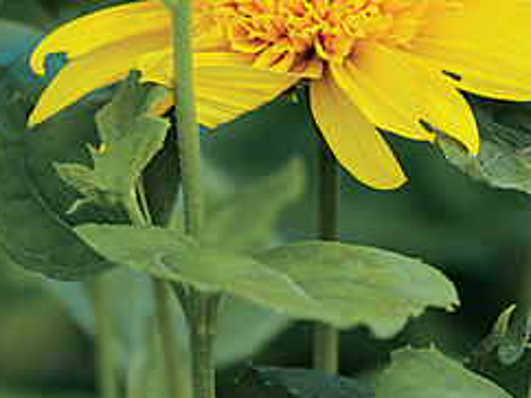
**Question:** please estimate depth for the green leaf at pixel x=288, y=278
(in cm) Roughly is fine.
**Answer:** about 23 cm

